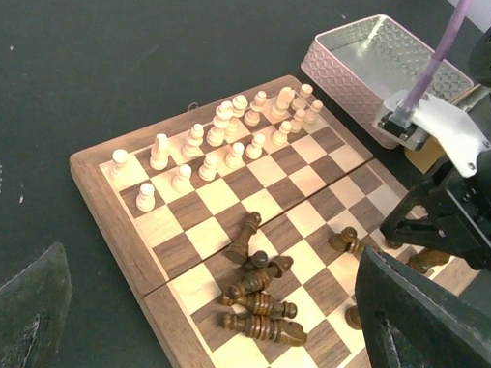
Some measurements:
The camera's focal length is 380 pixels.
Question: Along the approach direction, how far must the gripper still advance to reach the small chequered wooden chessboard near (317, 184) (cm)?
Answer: 25.2cm

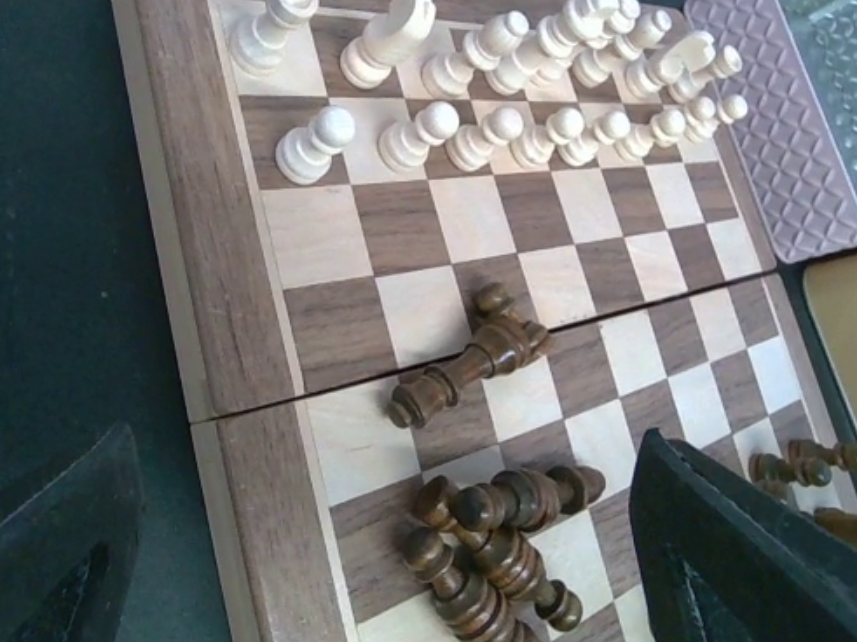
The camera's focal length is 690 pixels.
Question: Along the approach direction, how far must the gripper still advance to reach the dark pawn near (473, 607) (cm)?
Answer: 4.6cm

